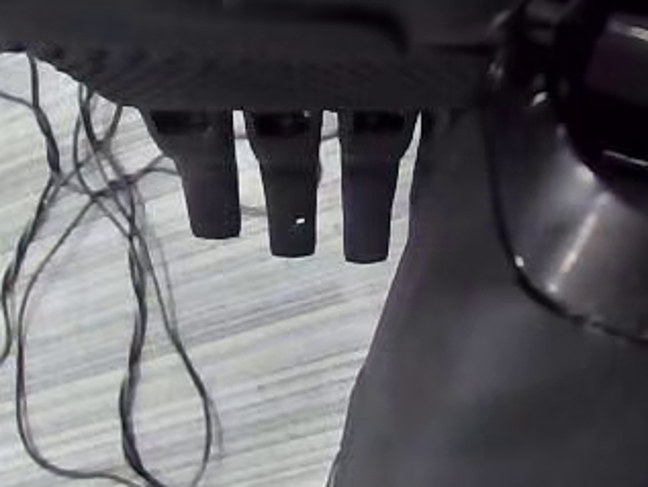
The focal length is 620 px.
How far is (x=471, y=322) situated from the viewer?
0.338 feet

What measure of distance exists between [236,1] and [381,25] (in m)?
0.018

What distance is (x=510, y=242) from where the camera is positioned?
0.095 metres

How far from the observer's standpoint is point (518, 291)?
9.5cm

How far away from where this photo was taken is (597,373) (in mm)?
95

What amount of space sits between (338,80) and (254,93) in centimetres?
1.5

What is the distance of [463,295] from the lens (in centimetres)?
10.4

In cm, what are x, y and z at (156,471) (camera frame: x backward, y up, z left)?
(-70.1, -25.7, 18.7)

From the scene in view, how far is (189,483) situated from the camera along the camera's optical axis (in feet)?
2.240

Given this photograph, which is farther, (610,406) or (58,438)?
(58,438)

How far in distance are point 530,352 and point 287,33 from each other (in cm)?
6.0

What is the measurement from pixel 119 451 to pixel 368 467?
2.179ft

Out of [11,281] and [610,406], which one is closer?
[610,406]

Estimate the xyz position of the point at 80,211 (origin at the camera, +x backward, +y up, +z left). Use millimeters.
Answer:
(-820, 36, 302)

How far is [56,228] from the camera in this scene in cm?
82.8

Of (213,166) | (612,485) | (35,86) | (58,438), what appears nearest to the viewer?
(612,485)

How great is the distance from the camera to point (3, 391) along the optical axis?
0.801m

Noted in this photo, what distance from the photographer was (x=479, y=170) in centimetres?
10.0

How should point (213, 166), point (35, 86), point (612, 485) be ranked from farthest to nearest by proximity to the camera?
point (35, 86) → point (213, 166) → point (612, 485)

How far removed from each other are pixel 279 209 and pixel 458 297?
0.083 metres

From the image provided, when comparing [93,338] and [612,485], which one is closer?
[612,485]

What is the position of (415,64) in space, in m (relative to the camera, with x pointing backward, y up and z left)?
(-0.091, 0.025, -0.013)
